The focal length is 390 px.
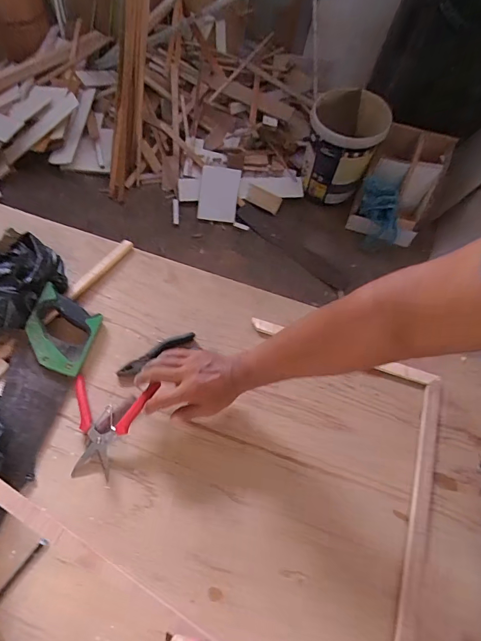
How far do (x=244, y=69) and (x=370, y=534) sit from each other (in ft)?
6.25

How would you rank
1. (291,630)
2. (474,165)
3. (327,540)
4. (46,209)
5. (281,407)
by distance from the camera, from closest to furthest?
(291,630)
(327,540)
(281,407)
(474,165)
(46,209)

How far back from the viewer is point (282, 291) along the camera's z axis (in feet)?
5.39

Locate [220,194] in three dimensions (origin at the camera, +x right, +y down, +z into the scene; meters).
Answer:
(-0.093, -0.525, 1.717)

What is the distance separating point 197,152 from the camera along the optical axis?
5.787 feet

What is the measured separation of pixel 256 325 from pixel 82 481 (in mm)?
385

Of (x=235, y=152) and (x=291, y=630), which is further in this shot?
(x=235, y=152)

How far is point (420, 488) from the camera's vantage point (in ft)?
1.99

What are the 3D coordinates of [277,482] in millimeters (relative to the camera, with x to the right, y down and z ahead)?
(55, 250, 590)

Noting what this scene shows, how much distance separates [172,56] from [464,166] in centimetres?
127.9

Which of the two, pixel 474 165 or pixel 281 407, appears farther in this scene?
pixel 474 165

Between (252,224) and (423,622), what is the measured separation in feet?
4.81

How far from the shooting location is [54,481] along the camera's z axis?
0.55 meters

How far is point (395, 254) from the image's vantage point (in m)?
1.71

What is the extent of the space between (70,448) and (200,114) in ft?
5.41

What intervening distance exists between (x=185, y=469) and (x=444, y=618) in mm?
403

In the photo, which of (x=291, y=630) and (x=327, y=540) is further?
(x=327, y=540)

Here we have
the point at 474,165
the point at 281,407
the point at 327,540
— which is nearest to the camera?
the point at 327,540

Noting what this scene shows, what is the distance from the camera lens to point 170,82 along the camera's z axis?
5.883ft

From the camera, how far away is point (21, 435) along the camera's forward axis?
0.56m

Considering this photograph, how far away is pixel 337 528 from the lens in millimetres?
567

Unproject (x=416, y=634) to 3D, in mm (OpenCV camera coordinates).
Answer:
(232, 420, 512)

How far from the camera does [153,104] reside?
174.6cm
